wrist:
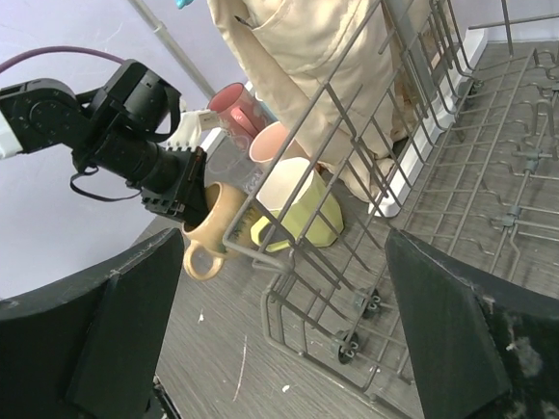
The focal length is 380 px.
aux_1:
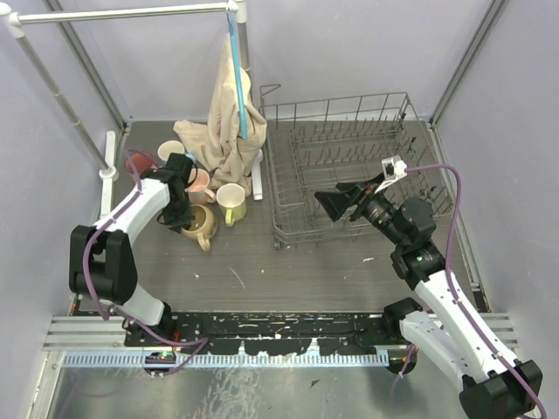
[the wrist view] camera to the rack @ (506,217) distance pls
406 mm
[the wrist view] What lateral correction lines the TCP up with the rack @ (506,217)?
237 mm right
